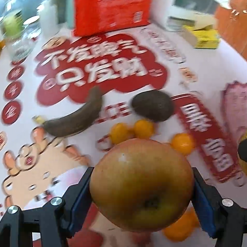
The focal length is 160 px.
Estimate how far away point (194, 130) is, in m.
0.307
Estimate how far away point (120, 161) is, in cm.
7.7
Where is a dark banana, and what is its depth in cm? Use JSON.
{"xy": [78, 117], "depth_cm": 24.5}
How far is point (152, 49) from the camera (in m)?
0.430
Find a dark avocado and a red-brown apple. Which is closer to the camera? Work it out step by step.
Dark avocado: pixel (152, 106), depth ≈ 26.7 cm
Red-brown apple: pixel (141, 184), depth ≈ 7.3 cm
Depths: 7.3 < 26.7
Closer to the camera: red-brown apple
